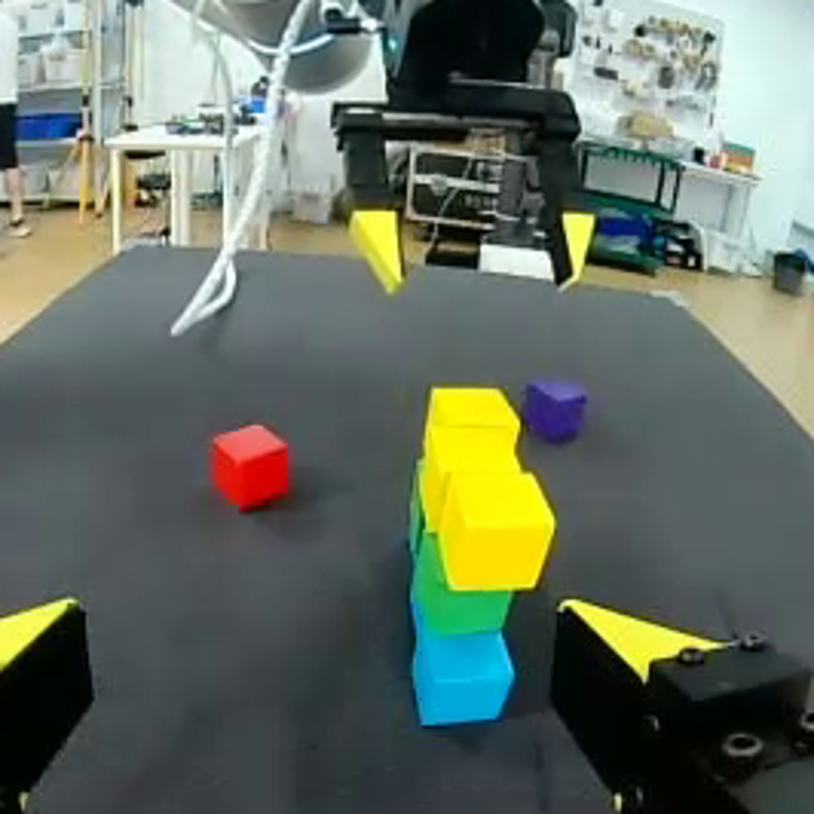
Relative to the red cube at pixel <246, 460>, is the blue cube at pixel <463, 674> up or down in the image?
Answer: Down
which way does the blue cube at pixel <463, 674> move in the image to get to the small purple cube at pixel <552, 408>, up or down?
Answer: Up
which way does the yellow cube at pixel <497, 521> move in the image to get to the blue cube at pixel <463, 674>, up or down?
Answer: Down
